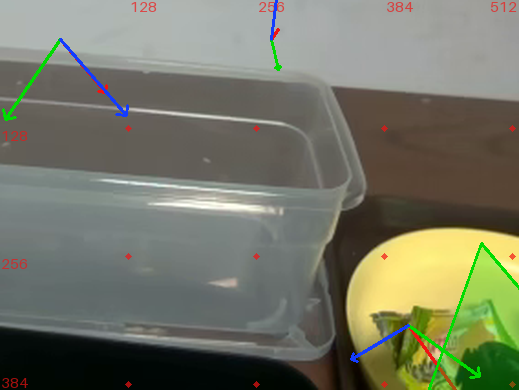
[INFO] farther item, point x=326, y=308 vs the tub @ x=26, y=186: Point x=326, y=308.
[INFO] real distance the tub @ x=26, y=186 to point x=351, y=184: 14.6 cm.
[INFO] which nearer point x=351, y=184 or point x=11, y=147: Point x=351, y=184.
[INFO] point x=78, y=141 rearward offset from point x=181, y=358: 13.2 cm.
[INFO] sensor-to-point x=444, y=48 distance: 60.4 cm.
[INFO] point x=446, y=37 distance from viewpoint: 59.8 cm.
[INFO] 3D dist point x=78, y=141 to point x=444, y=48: 38.7 cm.
